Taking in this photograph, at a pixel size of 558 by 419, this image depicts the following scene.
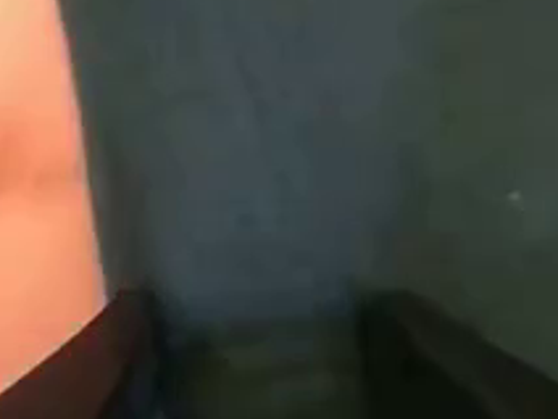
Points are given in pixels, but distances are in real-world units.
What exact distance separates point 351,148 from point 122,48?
0.101 feet

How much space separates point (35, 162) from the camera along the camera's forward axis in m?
0.103

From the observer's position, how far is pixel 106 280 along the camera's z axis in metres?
0.104

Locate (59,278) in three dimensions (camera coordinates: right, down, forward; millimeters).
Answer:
(-27, 8, 103)

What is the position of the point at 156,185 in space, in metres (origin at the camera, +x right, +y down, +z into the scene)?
(-0.015, -0.003, 0.105)

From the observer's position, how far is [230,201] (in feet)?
0.348

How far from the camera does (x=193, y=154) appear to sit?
10.5 cm

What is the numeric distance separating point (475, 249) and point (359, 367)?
0.067 feet

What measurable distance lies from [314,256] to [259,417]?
2.1cm

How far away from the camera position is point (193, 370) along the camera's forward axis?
0.347 feet

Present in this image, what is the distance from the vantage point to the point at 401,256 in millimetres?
109

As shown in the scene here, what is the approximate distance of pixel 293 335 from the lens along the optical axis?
0.107 m

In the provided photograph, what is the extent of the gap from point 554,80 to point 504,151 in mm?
11

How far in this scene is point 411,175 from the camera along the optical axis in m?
0.109

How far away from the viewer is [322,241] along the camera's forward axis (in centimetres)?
10.8

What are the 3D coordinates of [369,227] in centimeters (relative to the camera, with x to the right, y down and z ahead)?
(1.1, 0.2, 10.8)
